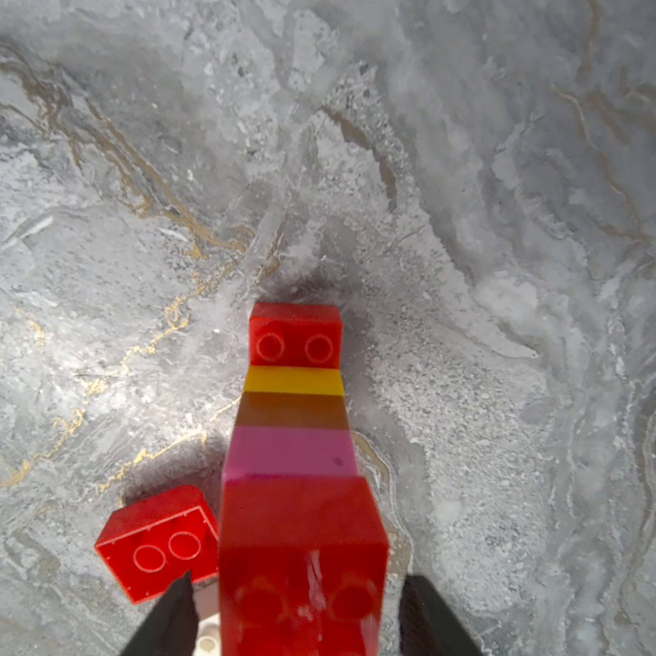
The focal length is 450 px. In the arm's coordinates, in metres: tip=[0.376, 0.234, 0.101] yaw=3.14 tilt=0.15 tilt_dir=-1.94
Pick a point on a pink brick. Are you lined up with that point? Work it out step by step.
Pink brick: pixel (267, 451)
Going straight down, the gripper lands at: (306, 605)
Gap right in the picture: about -0.009 m
Gap up in the picture: about 0.023 m
Picture right, in the arm's axes = (cos(yaw), sin(yaw)) = (cos(3.14), sin(3.14)) = (-1.000, 0.002)
Picture up, in the arm's axes = (-sin(yaw), cos(yaw)) = (-0.002, -1.000)
Move = gap right * picture right + gap up * picture up = -0.009 * (-1.000, 0.002) + 0.023 * (-0.002, -1.000) = (0.009, -0.023) m
New position = tip + move = (0.376, 0.234) + (0.009, -0.023) = (0.385, 0.211) m
Length of the move = sqrt(0.009^2 + (-0.023)^2) = 0.025 m
Lined up (within 0.02 m)? 0.025 >= 0.02, so no
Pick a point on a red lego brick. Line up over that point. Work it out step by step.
Red lego brick: pixel (293, 334)
Going straight down, the gripper lands at: (306, 605)
Gap right in the picture: about -0.001 m
Gap up in the picture: about 0.037 m
Picture right, in the arm's axes = (cos(yaw), sin(yaw)) = (cos(3.14), sin(3.14)) = (-1.000, 0.002)
Picture up, in the arm's axes = (-sin(yaw), cos(yaw)) = (-0.002, -1.000)
Move = gap right * picture right + gap up * picture up = -0.001 * (-1.000, 0.002) + 0.037 * (-0.002, -1.000) = (0.001, -0.037) m
New position = tip + move = (0.376, 0.234) + (0.001, -0.037) = (0.377, 0.197) m
Length of the move = sqrt(0.001^2 + (-0.037)^2) = 0.037 m
Lined up before moving (within 0.02 m)? 0.037 >= 0.02, so no
